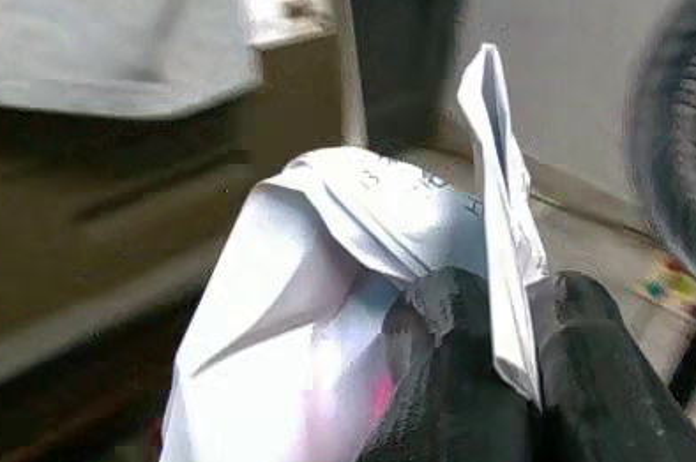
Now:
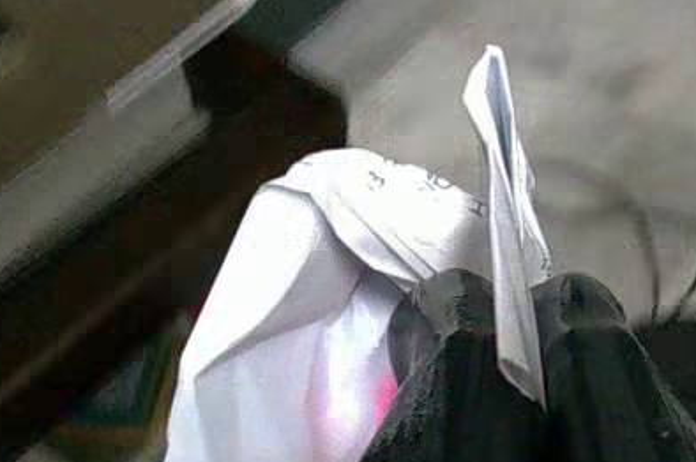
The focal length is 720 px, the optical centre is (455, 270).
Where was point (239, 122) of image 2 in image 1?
hidden
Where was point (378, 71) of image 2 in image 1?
hidden
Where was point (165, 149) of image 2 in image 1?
hidden
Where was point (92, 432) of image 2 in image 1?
out of view
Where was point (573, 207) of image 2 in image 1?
hidden
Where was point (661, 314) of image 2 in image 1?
out of view
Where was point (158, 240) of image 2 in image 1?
hidden
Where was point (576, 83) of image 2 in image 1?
hidden
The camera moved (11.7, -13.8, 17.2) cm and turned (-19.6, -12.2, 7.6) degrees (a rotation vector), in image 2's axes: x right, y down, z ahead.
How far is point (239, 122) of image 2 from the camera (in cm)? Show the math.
Match in image 1: hidden, so can't triangulate
Estimated depth ~ 45.0 cm
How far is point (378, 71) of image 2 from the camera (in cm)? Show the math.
Match in image 1: hidden, so can't triangulate
Estimated depth ~ 106.8 cm
